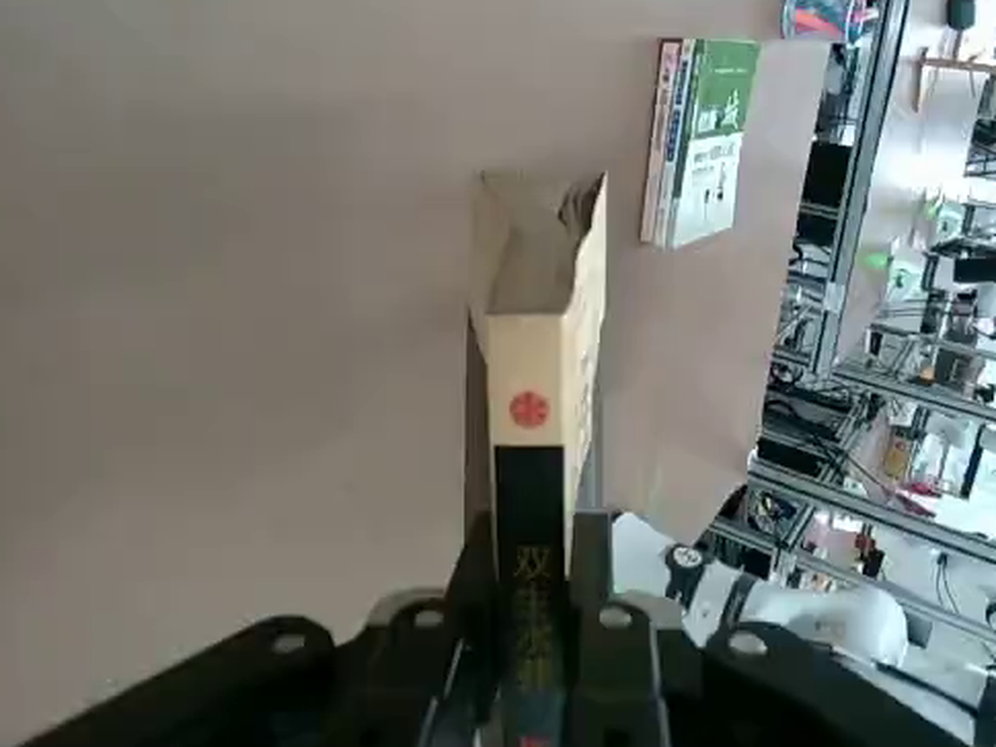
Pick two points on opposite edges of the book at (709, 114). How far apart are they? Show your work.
Physical size ≈ 23.8 cm
Edges: (688, 243), (722, 41)
Size in pixels = √((722 − 688)² + (243 − 41)²) = 205 px
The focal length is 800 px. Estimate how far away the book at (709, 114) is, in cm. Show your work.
Depth = focal length × physical size / size in pixels = 800 × 23.8 / 205 = 92.9 cm
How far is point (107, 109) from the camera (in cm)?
38.5
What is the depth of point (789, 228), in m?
1.498
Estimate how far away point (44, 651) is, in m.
0.428
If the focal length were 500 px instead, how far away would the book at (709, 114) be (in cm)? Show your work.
Depth = focal length × physical size / size in pixels = 500 × 23.8 / 205 = 58.0 cm
